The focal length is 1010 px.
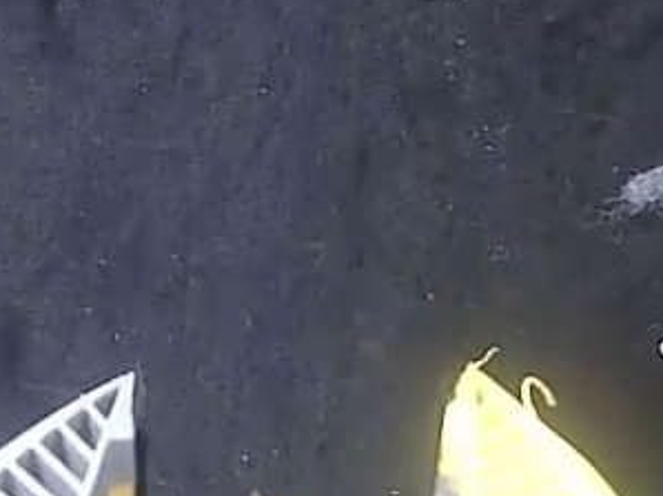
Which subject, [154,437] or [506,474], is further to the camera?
[154,437]

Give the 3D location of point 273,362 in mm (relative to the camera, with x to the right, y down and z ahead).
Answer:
(-11, 21, 187)

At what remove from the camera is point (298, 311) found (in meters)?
0.19

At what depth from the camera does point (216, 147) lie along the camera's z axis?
203 mm

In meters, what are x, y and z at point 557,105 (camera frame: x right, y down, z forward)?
(0.041, -0.026, 0.188)

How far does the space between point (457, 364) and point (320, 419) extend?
0.087 feet

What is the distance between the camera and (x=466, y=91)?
19.3 cm

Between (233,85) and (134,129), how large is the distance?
0.02m

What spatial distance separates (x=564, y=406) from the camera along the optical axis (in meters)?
0.17

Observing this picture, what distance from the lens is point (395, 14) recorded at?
0.662ft

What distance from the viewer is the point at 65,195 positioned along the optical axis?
208mm

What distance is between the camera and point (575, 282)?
0.585ft

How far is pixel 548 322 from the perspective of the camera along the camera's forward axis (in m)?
0.18

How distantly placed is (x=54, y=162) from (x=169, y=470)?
0.234ft

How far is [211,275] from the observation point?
195mm

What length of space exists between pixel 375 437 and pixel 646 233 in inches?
2.29

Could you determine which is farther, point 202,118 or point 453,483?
point 202,118

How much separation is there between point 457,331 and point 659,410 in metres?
0.04

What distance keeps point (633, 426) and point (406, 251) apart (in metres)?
0.05

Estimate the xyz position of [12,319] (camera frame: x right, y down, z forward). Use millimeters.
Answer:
(-66, 15, 203)
